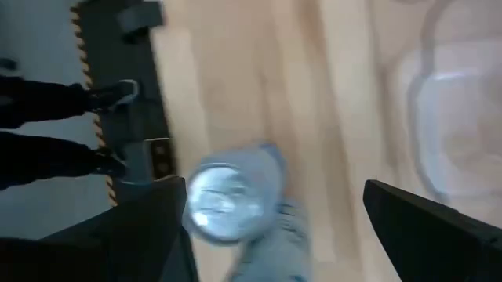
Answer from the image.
Does aligning the hand with the plain silver-topped can at (236, 181) involve moving right?
No
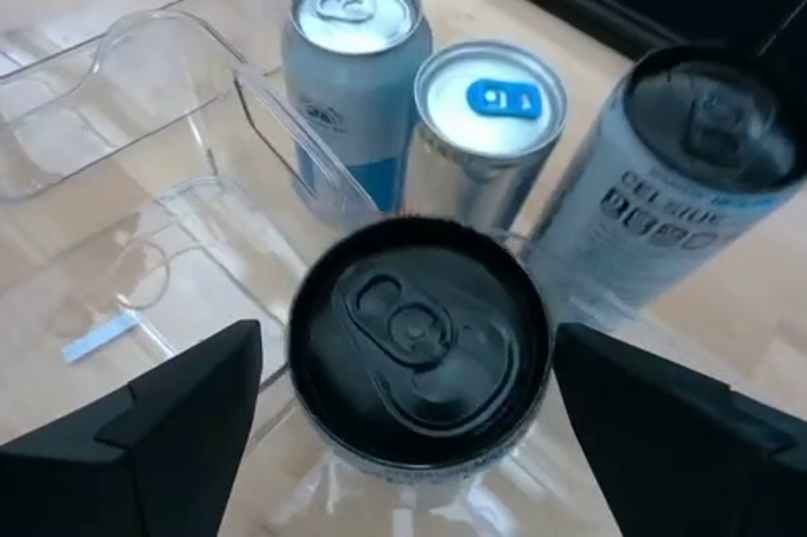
Does aligning the hand with the blue can at (357, 33) involve moving right?
No
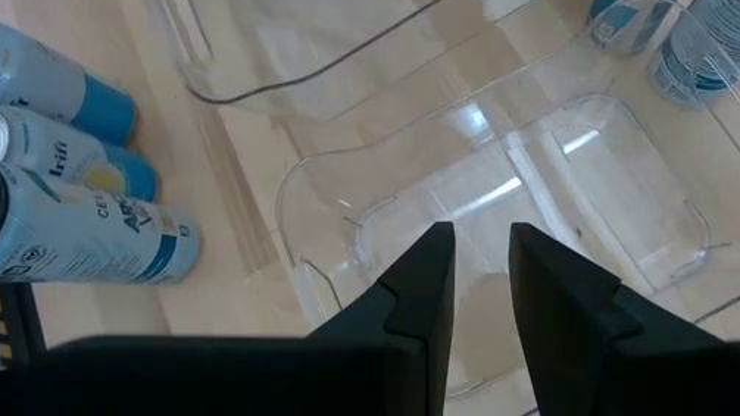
Does aligning the hand with the lemon can at (15, 137) involve moving right?
No
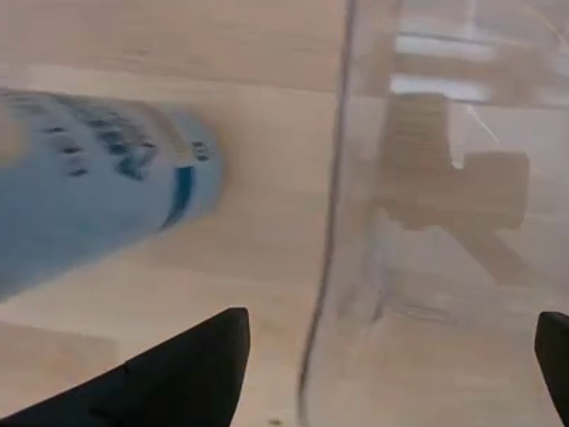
Does aligning the hand with the blue soda can at (44, 177) involve moving right?
No
